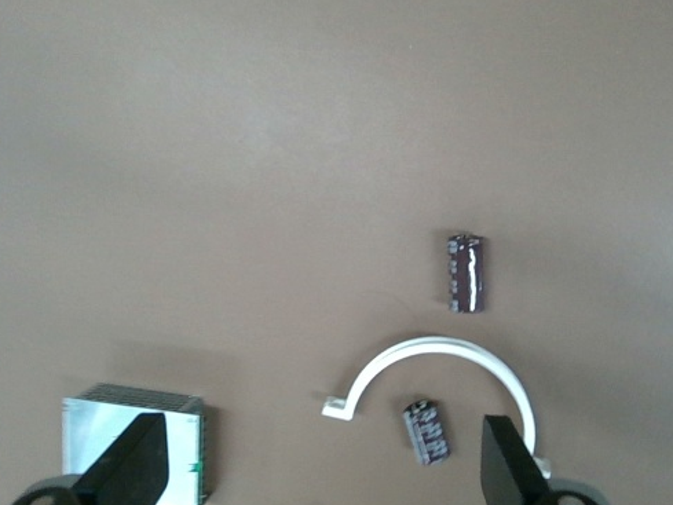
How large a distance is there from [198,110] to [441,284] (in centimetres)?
26.2

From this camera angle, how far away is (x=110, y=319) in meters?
0.519

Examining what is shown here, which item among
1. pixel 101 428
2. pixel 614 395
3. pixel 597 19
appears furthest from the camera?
pixel 101 428

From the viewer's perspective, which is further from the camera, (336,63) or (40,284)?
(40,284)

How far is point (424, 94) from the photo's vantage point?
17.27 inches

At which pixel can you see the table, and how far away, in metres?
(244, 182), 0.477 metres

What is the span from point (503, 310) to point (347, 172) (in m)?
0.178

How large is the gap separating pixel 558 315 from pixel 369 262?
0.166 meters

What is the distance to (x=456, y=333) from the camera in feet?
1.514

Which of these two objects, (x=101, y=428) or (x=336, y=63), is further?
(x=101, y=428)

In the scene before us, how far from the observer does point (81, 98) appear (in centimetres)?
49.4

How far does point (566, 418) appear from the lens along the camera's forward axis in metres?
0.454

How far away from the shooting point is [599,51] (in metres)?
0.410

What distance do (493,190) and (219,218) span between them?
0.242 meters

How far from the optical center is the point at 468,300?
432 mm

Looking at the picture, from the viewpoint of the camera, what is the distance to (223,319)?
19.64 inches

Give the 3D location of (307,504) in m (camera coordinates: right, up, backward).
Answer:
(-0.027, -0.238, -0.508)

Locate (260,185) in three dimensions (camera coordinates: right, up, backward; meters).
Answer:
(-0.067, 0.060, -0.475)
